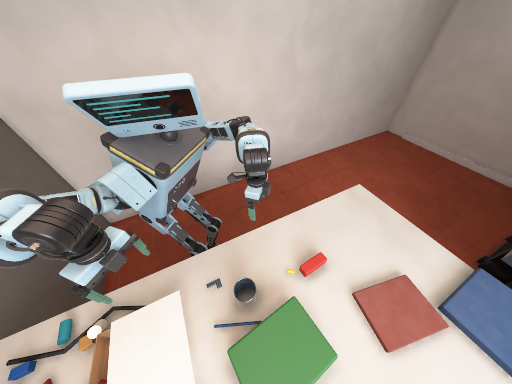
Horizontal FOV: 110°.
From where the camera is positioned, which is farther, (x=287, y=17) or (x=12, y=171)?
(x=287, y=17)

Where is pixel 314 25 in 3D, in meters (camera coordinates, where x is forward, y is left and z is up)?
(1.606, -0.524, 1.491)

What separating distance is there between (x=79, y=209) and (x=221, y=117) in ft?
5.40

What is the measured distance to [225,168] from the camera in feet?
7.16

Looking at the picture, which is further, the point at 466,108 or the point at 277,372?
the point at 466,108

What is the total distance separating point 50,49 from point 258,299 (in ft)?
5.90

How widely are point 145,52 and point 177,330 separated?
1.65 m

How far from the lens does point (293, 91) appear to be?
192.9cm

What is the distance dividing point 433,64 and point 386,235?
302.4 cm

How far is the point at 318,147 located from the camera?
270.4 centimetres

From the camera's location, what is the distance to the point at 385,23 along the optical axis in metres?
1.90

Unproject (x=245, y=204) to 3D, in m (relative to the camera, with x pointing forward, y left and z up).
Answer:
(2.102, 0.123, -0.147)

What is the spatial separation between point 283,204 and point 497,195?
2501 mm

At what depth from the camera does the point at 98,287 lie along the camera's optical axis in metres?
1.44

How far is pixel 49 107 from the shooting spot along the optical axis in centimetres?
120.5

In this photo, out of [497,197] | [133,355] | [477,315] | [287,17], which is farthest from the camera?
[497,197]

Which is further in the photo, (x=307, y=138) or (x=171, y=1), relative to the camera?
(x=307, y=138)

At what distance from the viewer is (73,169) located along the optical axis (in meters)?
1.49

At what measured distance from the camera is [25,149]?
48.65 inches

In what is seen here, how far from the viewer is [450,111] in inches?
96.10

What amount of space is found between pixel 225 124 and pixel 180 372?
0.89m

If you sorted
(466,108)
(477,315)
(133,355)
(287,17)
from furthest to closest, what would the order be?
(466,108) > (287,17) > (477,315) > (133,355)

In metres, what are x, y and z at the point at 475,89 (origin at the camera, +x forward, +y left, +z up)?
(2.185, -2.675, 1.249)
